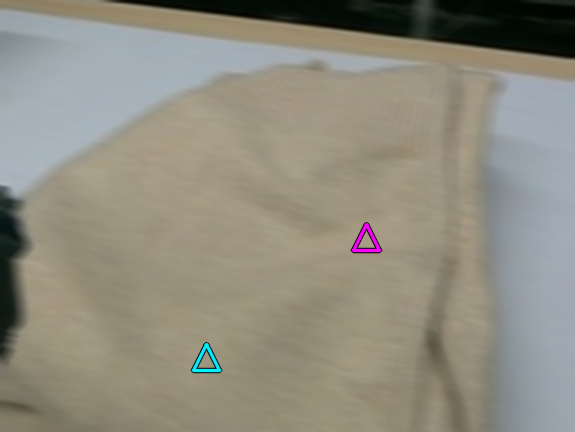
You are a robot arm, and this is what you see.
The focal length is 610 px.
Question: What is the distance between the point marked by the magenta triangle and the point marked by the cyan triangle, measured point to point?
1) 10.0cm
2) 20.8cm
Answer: 1) 10.0cm

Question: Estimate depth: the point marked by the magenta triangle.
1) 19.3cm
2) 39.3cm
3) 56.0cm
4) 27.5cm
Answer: 4) 27.5cm

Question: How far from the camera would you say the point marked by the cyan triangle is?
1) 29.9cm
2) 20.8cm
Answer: 2) 20.8cm

